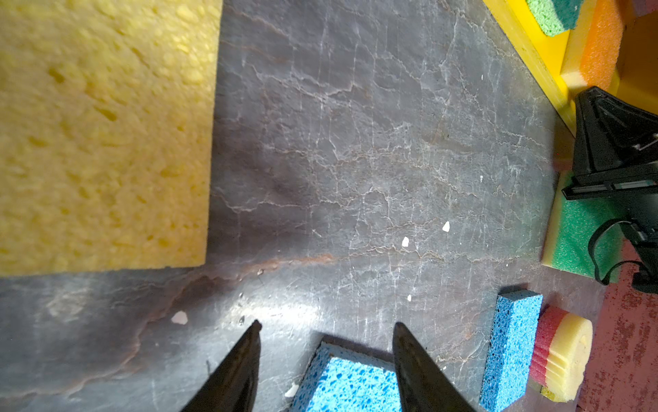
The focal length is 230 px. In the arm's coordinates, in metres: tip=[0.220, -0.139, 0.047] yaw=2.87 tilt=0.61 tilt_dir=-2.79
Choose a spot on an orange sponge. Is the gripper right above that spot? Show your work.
Orange sponge: pixel (595, 37)
Going straight down, the gripper lands at: (288, 293)
Gap right in the image: about 0.306 m
Gap up in the image: about 0.185 m
Image right, in the arm's axes = (cos(yaw), sin(yaw)) = (cos(2.87), sin(2.87)) = (-0.963, 0.268)
Image up, in the arm's axes = (-sin(yaw), cos(yaw)) = (-0.268, -0.963)
Move = gap right * image right + gap up * image up = 0.306 * (-0.963, 0.268) + 0.185 * (-0.268, -0.963) = (-0.344, -0.096) m
New position = tip + move = (0.220, -0.139) + (-0.344, -0.096) = (-0.124, -0.235) m
Distance to move = sqrt((-0.344)^2 + (-0.096)^2) = 0.357 m
Lined up (within 0.02 m)? 0.357 >= 0.02, so no
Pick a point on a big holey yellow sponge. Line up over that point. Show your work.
Big holey yellow sponge: pixel (108, 69)
Going straight down, the gripper lands at: (288, 293)
Gap right in the image: about -0.063 m
Gap up in the image: about 0.092 m
Image right, in the arm's axes = (cos(yaw), sin(yaw)) = (cos(2.87), sin(2.87)) = (-0.963, 0.268)
Image up, in the arm's axes = (-sin(yaw), cos(yaw)) = (-0.268, -0.963)
Move = gap right * image right + gap up * image up = -0.063 * (-0.963, 0.268) + 0.092 * (-0.268, -0.963) = (0.036, -0.105) m
New position = tip + move = (0.220, -0.139) + (0.036, -0.105) = (0.256, -0.244) m
Distance to move = sqrt(0.036^2 + (-0.105)^2) = 0.111 m
Already lined up (within 0.02 m)? 0.111 >= 0.02, so no
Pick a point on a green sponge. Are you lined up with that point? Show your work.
Green sponge: pixel (558, 18)
Going straight down, the gripper lands at: (288, 293)
Gap right in the image: about 0.232 m
Gap up in the image: about 0.183 m
Image right, in the arm's axes = (cos(yaw), sin(yaw)) = (cos(2.87), sin(2.87)) = (-0.963, 0.268)
Image up, in the arm's axes = (-sin(yaw), cos(yaw)) = (-0.268, -0.963)
Move = gap right * image right + gap up * image up = 0.232 * (-0.963, 0.268) + 0.183 * (-0.268, -0.963) = (-0.272, -0.114) m
New position = tip + move = (0.220, -0.139) + (-0.272, -0.114) = (-0.052, -0.253) m
Distance to move = sqrt((-0.272)^2 + (-0.114)^2) = 0.295 m
Lined up (within 0.02 m)? 0.295 >= 0.02, so no
